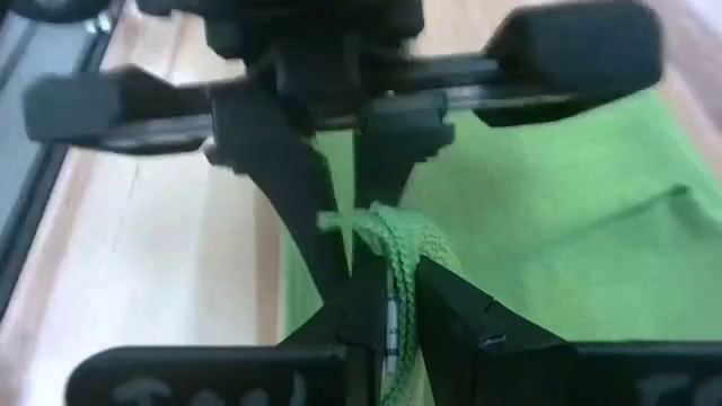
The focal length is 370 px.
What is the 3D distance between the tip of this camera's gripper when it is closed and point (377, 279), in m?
0.025

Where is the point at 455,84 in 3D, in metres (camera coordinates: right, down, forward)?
(0.030, -0.038, 0.114)

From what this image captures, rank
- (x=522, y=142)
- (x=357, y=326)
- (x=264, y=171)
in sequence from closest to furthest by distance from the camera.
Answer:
(x=357, y=326) → (x=264, y=171) → (x=522, y=142)

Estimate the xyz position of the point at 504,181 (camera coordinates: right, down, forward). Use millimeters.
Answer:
(73, -12, 185)

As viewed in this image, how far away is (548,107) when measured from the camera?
0.129 meters

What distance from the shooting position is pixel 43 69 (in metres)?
0.282

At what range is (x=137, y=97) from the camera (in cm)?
10.9

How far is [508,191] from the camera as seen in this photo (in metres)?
0.182

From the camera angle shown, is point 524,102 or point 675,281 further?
point 675,281

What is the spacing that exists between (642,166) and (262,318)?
0.652ft

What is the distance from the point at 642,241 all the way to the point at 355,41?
15.3cm

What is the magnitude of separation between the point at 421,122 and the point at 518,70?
0.104 ft

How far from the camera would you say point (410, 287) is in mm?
94

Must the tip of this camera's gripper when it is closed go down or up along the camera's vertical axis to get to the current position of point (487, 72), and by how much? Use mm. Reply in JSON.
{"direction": "up", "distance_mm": 59}

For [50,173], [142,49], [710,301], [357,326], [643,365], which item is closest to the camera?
[643,365]

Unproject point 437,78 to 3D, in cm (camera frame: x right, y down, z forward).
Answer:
(2.4, -3.9, 11.3)

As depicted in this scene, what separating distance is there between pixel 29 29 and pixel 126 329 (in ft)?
1.002

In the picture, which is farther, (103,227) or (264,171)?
(103,227)

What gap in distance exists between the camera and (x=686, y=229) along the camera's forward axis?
6.36 inches

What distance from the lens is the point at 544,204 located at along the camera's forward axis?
0.577ft

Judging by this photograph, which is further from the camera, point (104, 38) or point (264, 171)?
point (104, 38)

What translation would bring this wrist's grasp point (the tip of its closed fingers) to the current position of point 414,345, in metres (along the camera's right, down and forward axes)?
(0.003, 0.017, -0.017)

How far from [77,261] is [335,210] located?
0.544 ft

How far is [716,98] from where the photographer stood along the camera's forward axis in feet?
0.632

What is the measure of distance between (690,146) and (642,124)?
0.023 meters

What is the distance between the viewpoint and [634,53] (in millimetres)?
100

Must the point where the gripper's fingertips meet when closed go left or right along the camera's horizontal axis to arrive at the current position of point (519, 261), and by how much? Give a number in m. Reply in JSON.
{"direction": "right", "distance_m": 0.061}
